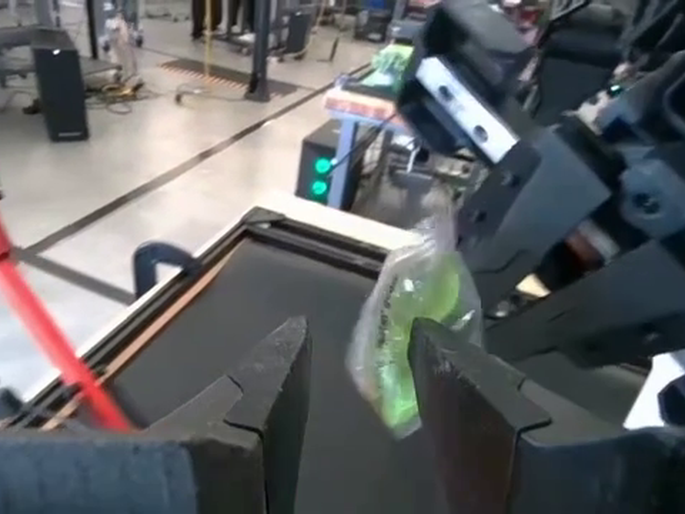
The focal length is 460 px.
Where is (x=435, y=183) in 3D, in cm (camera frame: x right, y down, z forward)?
(58.3, -46.2, 293.1)

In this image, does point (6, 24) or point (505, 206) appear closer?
point (505, 206)

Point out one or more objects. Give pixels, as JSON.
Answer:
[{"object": "clear wrapper", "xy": [406, 336]}]

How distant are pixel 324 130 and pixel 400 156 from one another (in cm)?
78.0

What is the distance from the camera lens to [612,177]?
132 millimetres

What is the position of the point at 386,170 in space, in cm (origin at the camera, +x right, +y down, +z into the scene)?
(27.8, -56.0, 301.6)

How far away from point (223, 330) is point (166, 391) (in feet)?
0.365

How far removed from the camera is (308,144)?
232.4cm

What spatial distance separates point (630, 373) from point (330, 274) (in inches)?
17.13

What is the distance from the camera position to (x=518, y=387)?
71 mm

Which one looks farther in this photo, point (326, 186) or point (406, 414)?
point (326, 186)

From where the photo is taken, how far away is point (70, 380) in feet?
1.052

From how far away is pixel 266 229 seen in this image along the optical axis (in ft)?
2.540

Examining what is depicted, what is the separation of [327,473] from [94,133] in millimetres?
3445

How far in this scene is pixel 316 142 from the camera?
2.302 meters

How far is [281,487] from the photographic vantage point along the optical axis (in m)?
0.070

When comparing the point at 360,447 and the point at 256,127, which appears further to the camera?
the point at 256,127

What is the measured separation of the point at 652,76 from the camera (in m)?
0.134
